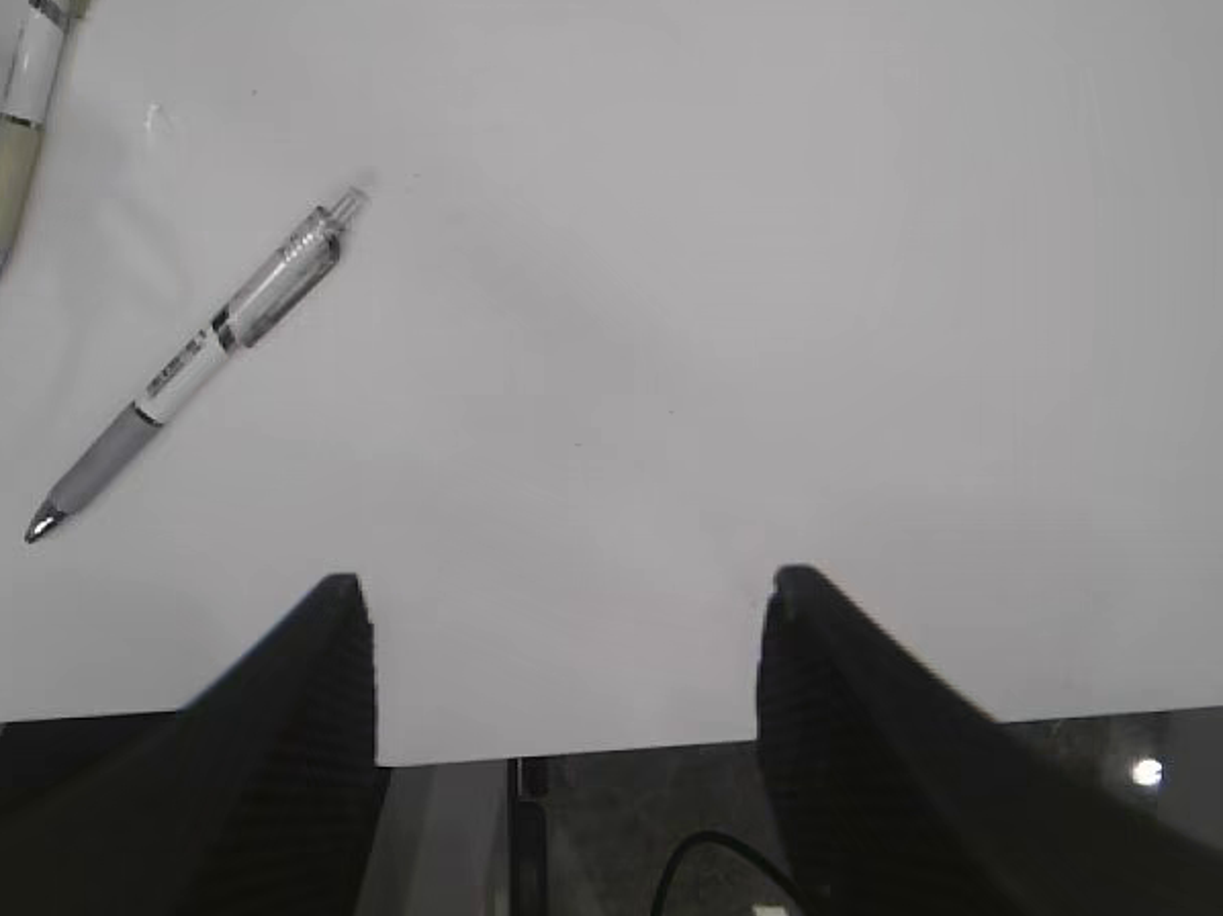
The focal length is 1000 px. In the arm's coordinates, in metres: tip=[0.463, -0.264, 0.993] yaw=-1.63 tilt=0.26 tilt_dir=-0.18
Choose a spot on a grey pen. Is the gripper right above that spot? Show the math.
Grey pen: pixel (303, 262)
Spot straight below the gripper: (530, 358)
Offset right in the image ≈ -0.070 m
Offset up in the image ≈ 0.031 m
Image right, in the arm's axes = (cos(yaw), sin(yaw)) = (cos(-1.63), sin(-1.63)) = (-0.059, -0.998)
Image up, in the arm's axes = (-sin(yaw), cos(yaw)) = (0.998, -0.059)
Move = offset right × image right + offset up × image up = -0.070 × (-0.059, -0.998) + 0.031 × (0.998, -0.059) = (0.035, 0.068) m
New position = tip + move = (0.463, -0.264) + (0.035, 0.068) = (0.498, -0.196) m
Length of the move = √(0.035² + 0.068²) = 0.076 m
Lined up (within 0.02 m)? 0.076 ≥ 0.02, so no
